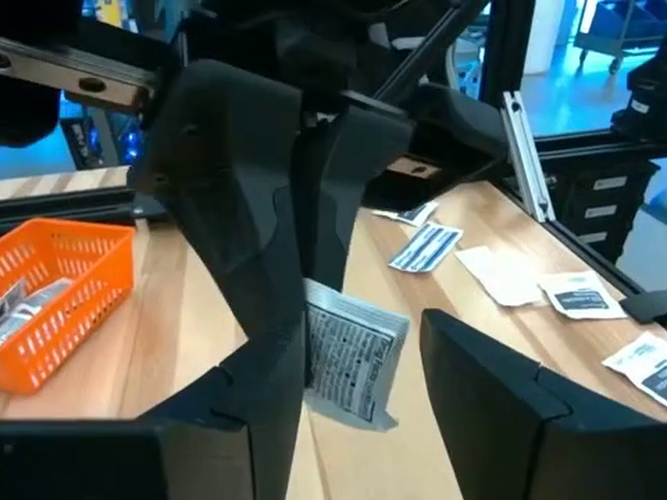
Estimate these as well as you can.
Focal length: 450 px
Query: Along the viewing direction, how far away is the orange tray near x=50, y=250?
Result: 17 inches
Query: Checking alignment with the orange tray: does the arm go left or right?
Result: left
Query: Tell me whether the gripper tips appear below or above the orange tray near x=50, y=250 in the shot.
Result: below
